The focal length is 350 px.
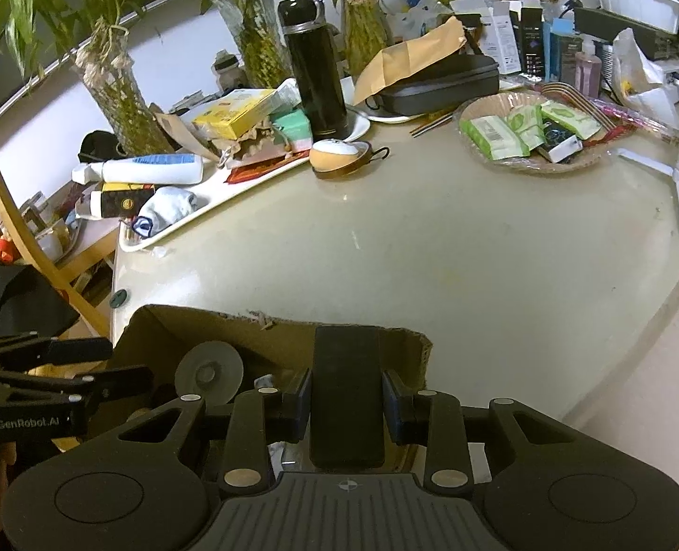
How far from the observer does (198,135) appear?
0.489 metres

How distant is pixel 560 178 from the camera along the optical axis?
36.5cm

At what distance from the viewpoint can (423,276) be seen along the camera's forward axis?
1.045ft

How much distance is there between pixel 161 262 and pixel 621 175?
63.1cm

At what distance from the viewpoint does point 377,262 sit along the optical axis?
34.3cm

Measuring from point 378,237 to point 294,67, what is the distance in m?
0.294

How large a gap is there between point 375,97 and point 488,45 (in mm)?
293

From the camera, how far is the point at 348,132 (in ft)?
1.713

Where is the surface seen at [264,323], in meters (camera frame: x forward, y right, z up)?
(0.228, -0.050, -0.031)

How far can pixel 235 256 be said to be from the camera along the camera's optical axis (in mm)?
398

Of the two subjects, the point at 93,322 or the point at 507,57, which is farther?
the point at 93,322

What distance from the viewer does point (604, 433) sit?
0.184 meters

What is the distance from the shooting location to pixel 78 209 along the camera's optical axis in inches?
17.36

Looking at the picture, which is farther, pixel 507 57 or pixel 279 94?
pixel 507 57

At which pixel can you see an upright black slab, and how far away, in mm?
(347, 394), 127 mm

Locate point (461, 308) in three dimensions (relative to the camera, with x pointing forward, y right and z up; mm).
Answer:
(286, 104, -28)

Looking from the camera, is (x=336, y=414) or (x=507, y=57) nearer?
(x=336, y=414)

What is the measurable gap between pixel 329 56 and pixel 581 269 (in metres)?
0.418
